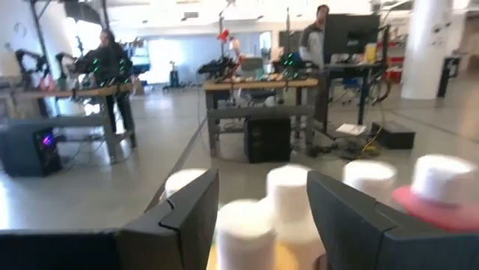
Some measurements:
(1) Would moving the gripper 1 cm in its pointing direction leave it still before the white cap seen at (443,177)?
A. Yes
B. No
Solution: A
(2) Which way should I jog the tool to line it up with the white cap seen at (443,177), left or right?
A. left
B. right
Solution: B
